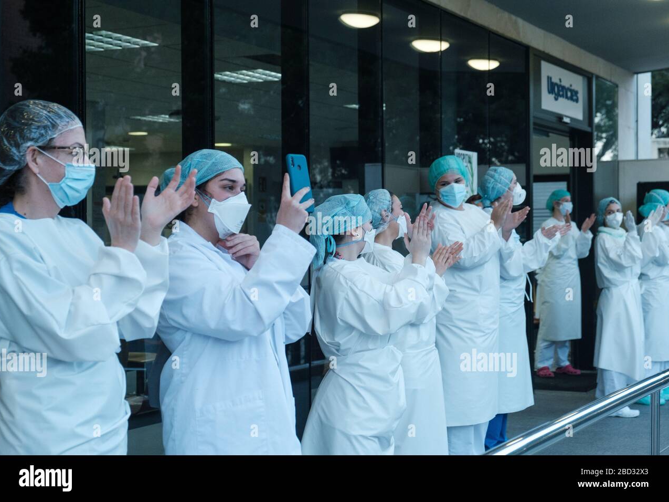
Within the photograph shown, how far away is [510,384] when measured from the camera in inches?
188

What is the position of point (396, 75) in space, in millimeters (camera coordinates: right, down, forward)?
(440, -1246, 5559)

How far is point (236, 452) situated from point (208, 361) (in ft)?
0.88

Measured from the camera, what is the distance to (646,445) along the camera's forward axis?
5.06 metres

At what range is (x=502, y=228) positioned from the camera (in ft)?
14.9

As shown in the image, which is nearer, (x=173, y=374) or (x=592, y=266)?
(x=173, y=374)

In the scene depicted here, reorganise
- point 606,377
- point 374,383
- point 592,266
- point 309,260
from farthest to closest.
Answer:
point 592,266
point 606,377
point 374,383
point 309,260

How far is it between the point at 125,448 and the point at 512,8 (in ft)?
18.5

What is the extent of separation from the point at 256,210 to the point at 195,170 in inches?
91.7

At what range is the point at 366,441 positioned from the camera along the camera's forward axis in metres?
2.93

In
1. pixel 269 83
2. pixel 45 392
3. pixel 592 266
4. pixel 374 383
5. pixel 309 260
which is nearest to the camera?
pixel 45 392

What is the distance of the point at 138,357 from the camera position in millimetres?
3546

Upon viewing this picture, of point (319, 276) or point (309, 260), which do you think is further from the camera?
point (319, 276)

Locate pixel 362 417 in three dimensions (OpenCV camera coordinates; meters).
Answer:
(0.11, 0.62, 2.94)

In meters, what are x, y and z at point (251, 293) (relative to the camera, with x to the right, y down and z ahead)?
(-0.23, 0.12, 2.13)

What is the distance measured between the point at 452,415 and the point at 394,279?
1.25 metres

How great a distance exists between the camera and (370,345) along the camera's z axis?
3037 millimetres

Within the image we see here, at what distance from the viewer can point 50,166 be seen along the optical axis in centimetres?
196

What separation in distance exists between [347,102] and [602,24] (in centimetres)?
332

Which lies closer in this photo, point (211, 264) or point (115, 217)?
point (115, 217)

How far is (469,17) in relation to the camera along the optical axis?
248 inches

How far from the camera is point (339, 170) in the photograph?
16.1ft
